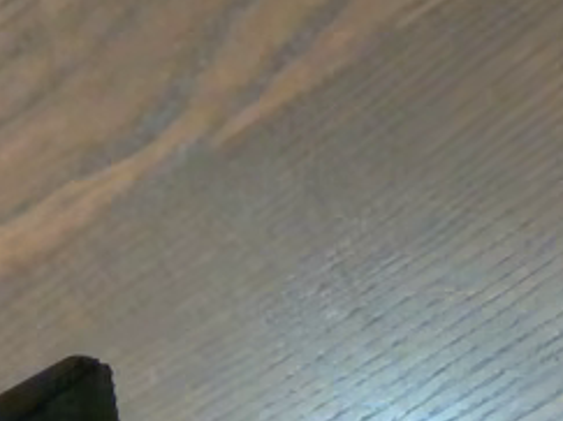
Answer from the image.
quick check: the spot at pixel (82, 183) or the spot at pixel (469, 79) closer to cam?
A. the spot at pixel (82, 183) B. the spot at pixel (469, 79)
B.
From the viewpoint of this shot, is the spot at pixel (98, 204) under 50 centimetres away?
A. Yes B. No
A.
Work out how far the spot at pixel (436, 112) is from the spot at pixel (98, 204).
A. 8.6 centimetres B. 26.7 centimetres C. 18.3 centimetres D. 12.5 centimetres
D.
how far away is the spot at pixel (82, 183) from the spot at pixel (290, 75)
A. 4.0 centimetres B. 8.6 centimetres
B.
